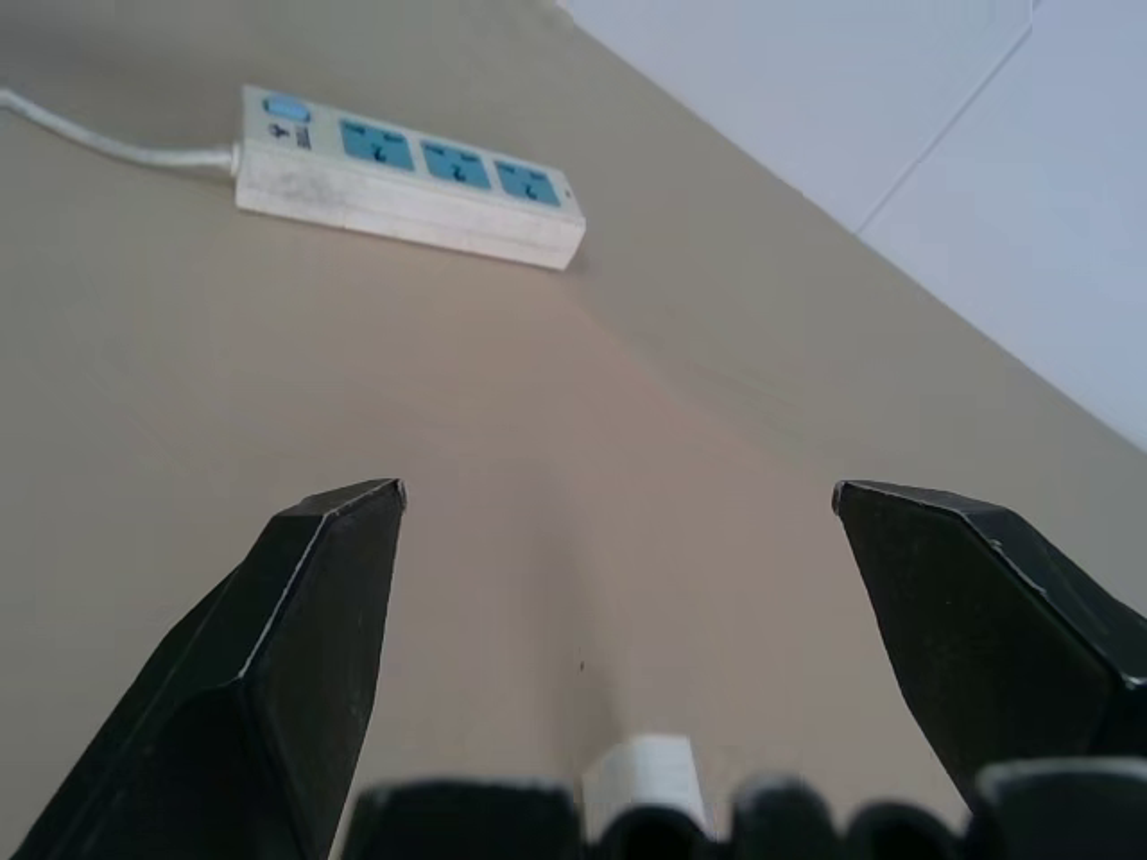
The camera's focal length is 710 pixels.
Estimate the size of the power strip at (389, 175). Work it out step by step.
Actual size: about 18.0 cm
Edges: (243, 146), (584, 215)
Size in pixels = sqrt((584 - 243)^2 + (215 - 146)^2) = 348 px
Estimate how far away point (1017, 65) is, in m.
0.589
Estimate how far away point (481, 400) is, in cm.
32.7
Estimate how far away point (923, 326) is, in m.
0.648
